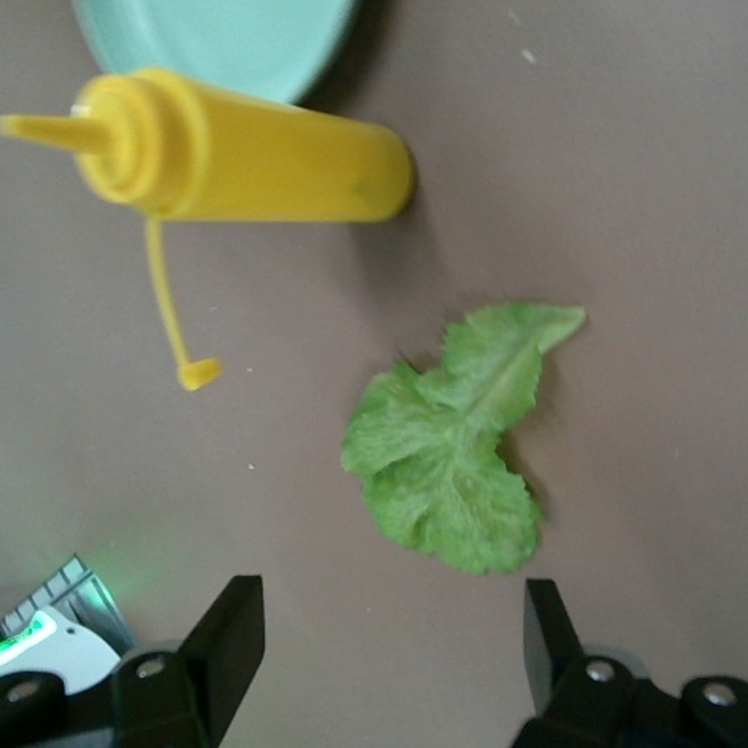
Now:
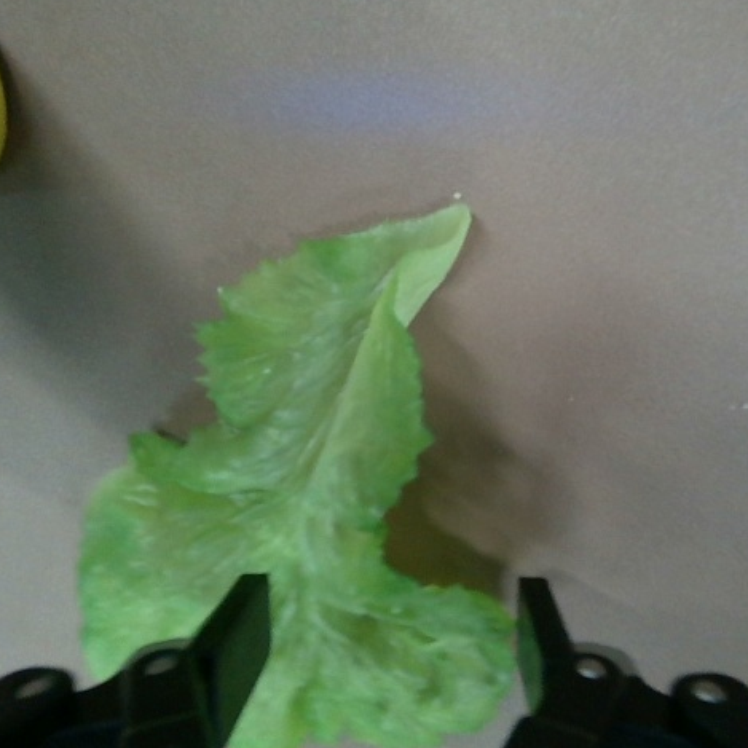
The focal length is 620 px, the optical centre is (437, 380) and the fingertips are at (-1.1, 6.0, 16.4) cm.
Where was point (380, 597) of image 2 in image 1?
[484, 474]
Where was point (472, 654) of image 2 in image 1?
[517, 529]
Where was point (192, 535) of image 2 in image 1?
[411, 415]
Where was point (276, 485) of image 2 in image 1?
[457, 406]
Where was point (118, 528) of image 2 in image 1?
[380, 400]
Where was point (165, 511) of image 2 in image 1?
[403, 400]
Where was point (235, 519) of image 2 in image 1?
[432, 416]
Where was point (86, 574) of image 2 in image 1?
[358, 416]
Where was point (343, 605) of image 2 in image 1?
[465, 472]
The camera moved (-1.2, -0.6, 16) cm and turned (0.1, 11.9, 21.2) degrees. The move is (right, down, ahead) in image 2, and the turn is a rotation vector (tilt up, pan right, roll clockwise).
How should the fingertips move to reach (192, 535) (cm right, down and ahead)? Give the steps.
In image 1: (411, 415)
Lens distortion: small
Without the rotation = (411, 415) rotated by (-0.1, -11.9, -21.2) degrees = (297, 448)
Disparity in x = 297 - 192 = 105 px
Pixels from centre = 297 - 437 = -140 px
Depth = (focal length * move right - pixels from centre * move ahead) / disparity = (620 * (-1.2) - (-140) * 16) / 105 = (-744 - (-2240)) / 105 = 1496 / 105 = 14.2 cm
Right of the camera = (x - centre x) * depth / focal length = (192 - 437) * 14.2 / 620 = -5.6 cm
Down from the camera = (y - centre y) * depth / focal length = (535 - 380) * 14.2 / 620 = 3.5 cm
From the fingertips = (right, down, depth) - fingertips = (-5.6, 3.5, 14.2) - (-1.1, 6.0, 16.4) = (-4.5, -2.5, -2.2) cm
Between the fingers? no
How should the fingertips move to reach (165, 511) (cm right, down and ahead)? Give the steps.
In image 1: (403, 400)
Lens distortion: small
Without the rotation = (403, 400) rotated by (-0.1, -11.9, -21.2) degrees = (284, 437)
Disparity in x = 284 - 165 = 119 px
Pixels from centre = 284 - 437 = -153 px
Depth = (focal length * move right - pixels from centre * move ahead) / disparity = (620 * (-1.2) - (-153) * 16) / 119 = (-744 - (-2448)) / 119 = 1704 / 119 = 14.3 cm
Right of the camera = (x - centre x) * depth / focal length = (165 - 437) * 14.3 / 620 = -6.3 cm
Down from the camera = (y - centre y) * depth / focal length = (511 - 380) * 14.3 / 620 = 3.0 cm
From the fingertips = (right, down, depth) - fingertips = (-6.3, 3.0, 14.3) - (-1.1, 6.0, 16.4) = (-5.2, -3.0, -2.1) cm
Between the fingers? no
